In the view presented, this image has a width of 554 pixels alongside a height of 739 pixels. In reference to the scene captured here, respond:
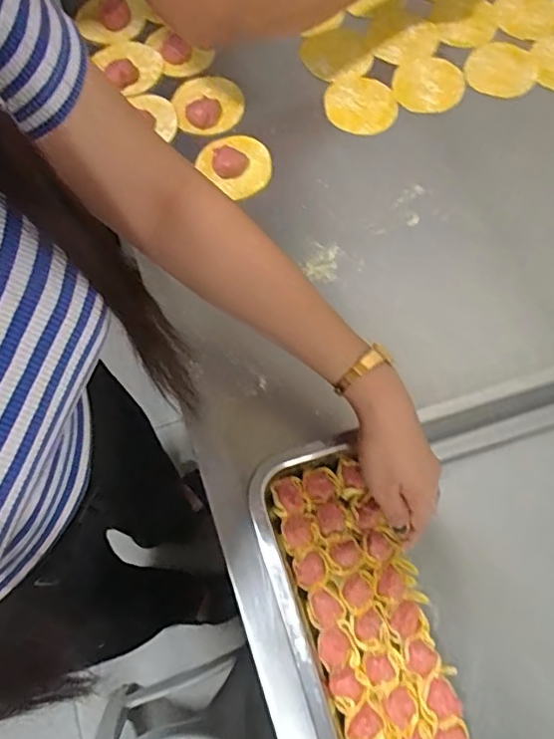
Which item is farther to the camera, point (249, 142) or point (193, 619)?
point (193, 619)

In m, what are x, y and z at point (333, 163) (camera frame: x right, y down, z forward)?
(0.063, -0.229, 0.627)

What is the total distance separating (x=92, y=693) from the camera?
112.0cm

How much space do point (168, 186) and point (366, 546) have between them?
1.051 feet

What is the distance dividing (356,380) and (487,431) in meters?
0.188

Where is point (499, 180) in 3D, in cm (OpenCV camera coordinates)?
(24.6, -20.9, 62.5)

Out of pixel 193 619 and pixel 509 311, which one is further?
pixel 193 619

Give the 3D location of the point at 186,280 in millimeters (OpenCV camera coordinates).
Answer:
(-67, -66, 418)

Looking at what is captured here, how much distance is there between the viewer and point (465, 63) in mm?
669

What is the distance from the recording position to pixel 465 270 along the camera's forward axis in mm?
602

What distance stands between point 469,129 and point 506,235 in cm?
13.4

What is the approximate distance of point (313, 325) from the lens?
405 mm

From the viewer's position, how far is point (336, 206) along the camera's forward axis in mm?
610

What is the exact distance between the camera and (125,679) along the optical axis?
1134mm

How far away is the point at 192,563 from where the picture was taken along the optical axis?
3.930ft

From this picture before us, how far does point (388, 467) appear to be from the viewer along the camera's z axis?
41.4cm

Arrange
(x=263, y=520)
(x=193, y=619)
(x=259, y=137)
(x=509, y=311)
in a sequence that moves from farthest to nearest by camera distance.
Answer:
(x=193, y=619) → (x=259, y=137) → (x=509, y=311) → (x=263, y=520)

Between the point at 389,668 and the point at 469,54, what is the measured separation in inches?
26.21

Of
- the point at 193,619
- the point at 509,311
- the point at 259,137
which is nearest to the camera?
the point at 509,311

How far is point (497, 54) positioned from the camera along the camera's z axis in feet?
2.202

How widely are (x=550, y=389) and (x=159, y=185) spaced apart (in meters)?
0.377

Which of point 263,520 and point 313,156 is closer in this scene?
point 263,520

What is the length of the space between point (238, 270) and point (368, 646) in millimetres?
310
